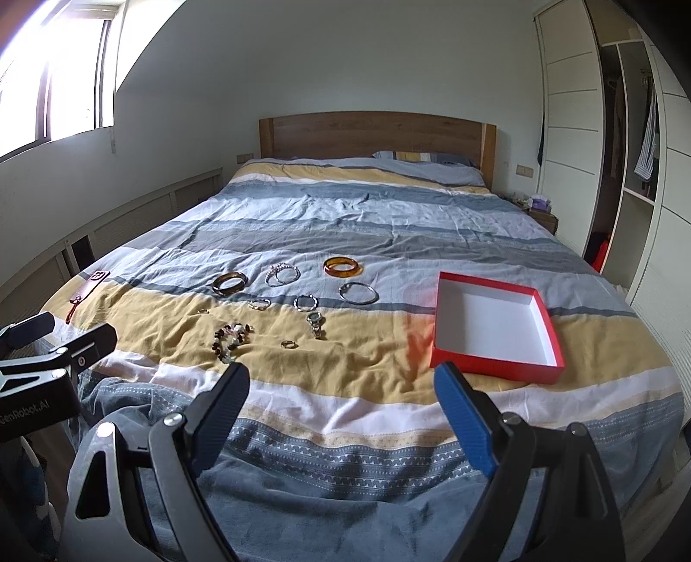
In camera coordinates, point (326, 355) has a depth of 13.3 inches.
In camera coordinates, point (309, 161) has a depth of 63.8 inches.
In camera coordinates, point (505, 314) has a depth of 16.3 inches.
